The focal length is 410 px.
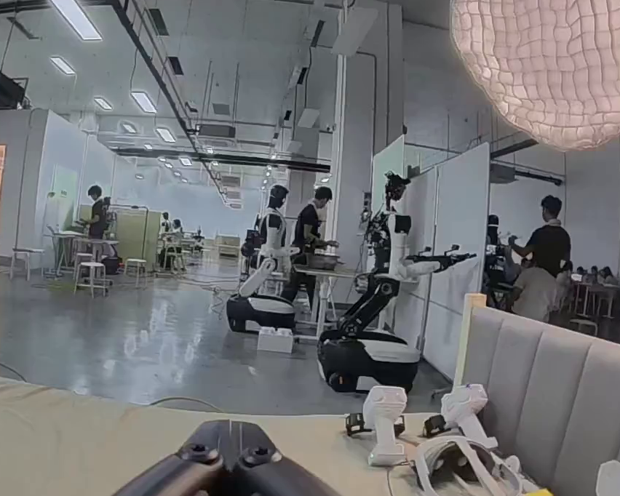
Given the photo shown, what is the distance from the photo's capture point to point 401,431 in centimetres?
100.7

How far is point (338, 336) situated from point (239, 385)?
0.764 m

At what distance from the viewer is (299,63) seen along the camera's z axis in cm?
740.1

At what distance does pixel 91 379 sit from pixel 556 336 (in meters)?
2.434

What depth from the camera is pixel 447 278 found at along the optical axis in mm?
3298

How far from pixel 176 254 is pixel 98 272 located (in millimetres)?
1543

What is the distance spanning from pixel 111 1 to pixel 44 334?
3.675 m

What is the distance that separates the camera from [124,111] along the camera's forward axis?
7.252 m

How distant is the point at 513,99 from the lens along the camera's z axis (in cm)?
128.2

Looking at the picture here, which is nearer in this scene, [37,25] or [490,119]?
[37,25]

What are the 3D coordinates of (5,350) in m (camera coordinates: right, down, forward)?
(-2.156, 0.761, 2.355)

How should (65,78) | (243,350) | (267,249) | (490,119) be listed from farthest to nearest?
(490,119), (65,78), (267,249), (243,350)

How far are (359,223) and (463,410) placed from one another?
536.8cm

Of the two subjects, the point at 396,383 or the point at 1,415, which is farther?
the point at 396,383

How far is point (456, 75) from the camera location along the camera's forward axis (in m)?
7.390

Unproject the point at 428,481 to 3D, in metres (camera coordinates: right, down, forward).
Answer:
(0.257, 0.464, 0.740)

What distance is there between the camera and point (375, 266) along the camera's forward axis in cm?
295.7

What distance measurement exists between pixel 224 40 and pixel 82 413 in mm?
7849

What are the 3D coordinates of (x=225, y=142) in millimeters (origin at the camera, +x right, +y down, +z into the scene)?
(-1599, -2057, 7757)

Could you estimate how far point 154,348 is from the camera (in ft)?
10.448

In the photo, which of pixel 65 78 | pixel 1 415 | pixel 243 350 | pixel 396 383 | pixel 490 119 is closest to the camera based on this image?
pixel 1 415

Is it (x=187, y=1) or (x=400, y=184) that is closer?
(x=400, y=184)

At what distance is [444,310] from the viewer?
328.5cm
